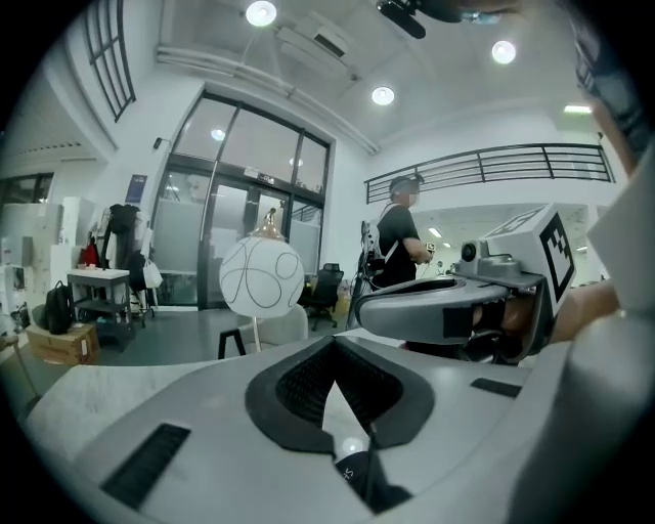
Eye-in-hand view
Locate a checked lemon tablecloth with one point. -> can't see any checked lemon tablecloth
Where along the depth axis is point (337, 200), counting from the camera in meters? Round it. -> approx. 3.6 m
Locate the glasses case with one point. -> no glasses case in view
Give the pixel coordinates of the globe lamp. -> (263, 275)
